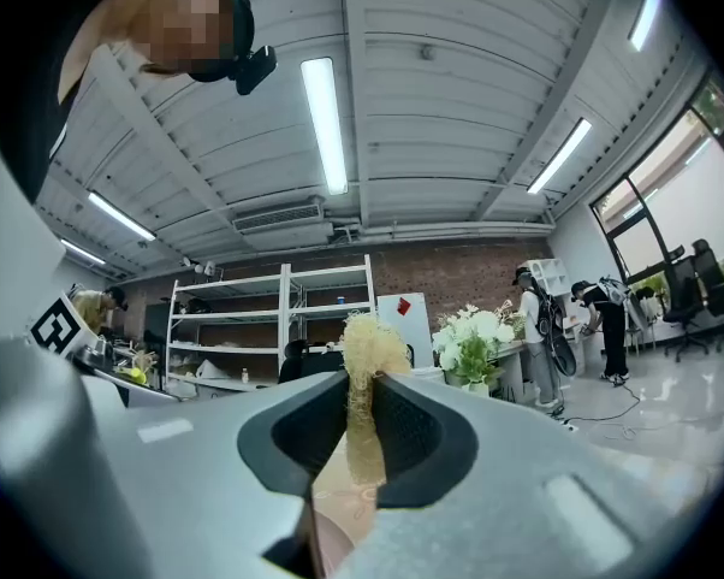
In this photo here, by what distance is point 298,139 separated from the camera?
54.21 inches

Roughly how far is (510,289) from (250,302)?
4.166 m

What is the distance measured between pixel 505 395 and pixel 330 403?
279.5 centimetres

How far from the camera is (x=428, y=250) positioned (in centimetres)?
275.6

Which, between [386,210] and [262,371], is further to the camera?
[386,210]

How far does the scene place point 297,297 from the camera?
2507 millimetres

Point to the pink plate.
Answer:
(328, 544)

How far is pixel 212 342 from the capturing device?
7.740 feet

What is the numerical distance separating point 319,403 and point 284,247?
2.975 m

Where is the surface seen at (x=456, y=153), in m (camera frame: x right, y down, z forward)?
(1.079, -1.536, 1.619)

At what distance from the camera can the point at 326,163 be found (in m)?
1.356

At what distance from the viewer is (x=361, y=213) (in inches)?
93.22

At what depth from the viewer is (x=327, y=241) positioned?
2676 millimetres

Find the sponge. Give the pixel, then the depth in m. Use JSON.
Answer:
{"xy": [365, 352], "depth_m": 0.106}

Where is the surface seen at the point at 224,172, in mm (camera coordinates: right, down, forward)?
(-1580, -1315, 1544)

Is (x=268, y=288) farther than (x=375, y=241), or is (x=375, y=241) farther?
(x=375, y=241)

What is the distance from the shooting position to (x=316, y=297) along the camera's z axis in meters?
2.575

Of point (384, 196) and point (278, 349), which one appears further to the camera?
point (384, 196)

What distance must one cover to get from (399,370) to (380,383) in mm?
20
